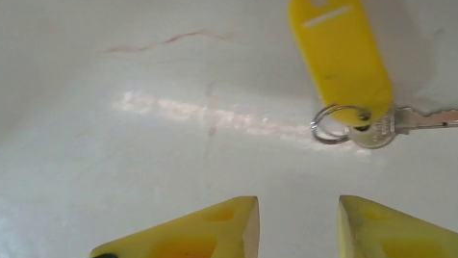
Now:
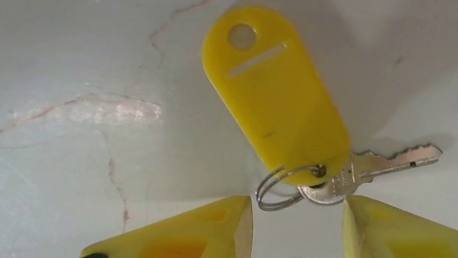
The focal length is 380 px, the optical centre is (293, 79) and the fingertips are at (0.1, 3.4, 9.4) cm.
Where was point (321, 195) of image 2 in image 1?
[364, 138]
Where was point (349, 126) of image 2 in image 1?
[394, 82]
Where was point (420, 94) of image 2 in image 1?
[456, 63]
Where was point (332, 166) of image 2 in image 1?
[376, 112]
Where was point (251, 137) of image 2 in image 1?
[315, 76]
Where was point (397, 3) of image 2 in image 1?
out of view
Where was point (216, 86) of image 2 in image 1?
[295, 32]
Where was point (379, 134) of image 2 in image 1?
[420, 93]
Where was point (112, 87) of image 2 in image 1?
[221, 26]
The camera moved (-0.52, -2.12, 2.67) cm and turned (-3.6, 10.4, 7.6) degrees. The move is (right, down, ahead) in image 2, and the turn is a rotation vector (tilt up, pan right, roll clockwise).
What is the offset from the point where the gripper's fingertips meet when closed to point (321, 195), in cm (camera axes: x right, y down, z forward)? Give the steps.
Same point in image 1: (364, 138)
Lens distortion: small
With the camera's turn undone = (364, 138) rotated by (3.6, -10.4, -7.6) degrees = (300, 108)
Disparity in y = 108 − 195 = -87 px
Pixels from centre = 108 − 79 = 29 px
Depth = (focal length × move down − pixels from centre × move ahead) / disparity = (380 × (-2.12) − 29 × 2.67) / (-87) = (-805.6 − 77.43) / (-87) = -883.03 / (-87) = 10.1 cm
Right of the camera = (x − centre x) × depth / focal length = (321 − 293) × 10.1 / 380 = 0.7 cm
Down from the camera = (y − centre y) × depth / focal length = (195 − 79) × 10.1 / 380 = 3.1 cm
Offset = (right, down, depth) − fingertips = (0.7, 3.1, 10.1) − (0.1, 3.4, 9.4) = (0.6, -0.3, 0.7) cm
Between the fingers? maybe
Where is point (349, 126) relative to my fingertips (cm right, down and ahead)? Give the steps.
Same point in image 1: (394, 82)
Lens distortion: small
With the camera's turn undone = (394, 82) rotated by (3.6, -10.4, -7.6) degrees = (321, 50)
Disparity in y = 50 − 126 = -76 px
Pixels from centre = 50 − 79 = -29 px
Depth = (focal length × move down − pixels from centre × move ahead) / disparity = (380 × (-2.12) − (-29) × 2.67) / (-76) = (-805.6 − (-77.43)) / (-76) = -728.17 / (-76) = 9.6 cm
Right of the camera = (x − centre x) × depth / focal length = (349 − 293) × 9.6 / 380 = 1.4 cm
Down from the camera = (y − centre y) × depth / focal length = (126 − 79) × 9.6 / 380 = 1.2 cm
Offset = (right, down, depth) − fingertips = (1.4, 1.2, 9.6) − (0.1, 3.4, 9.4) = (1.3, -2.2, 0.2) cm
Between the fingers? no
